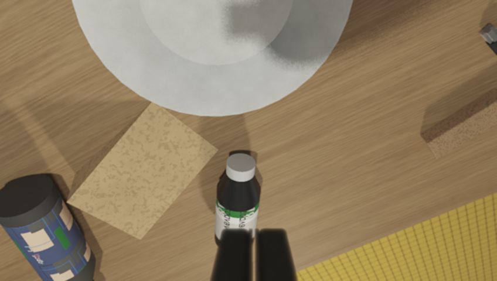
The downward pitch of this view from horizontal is 52 degrees.
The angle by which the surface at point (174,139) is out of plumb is 71 degrees.
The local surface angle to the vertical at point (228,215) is 58 degrees.
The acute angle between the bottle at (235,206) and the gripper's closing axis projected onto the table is 85 degrees.
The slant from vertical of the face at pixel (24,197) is 0 degrees.
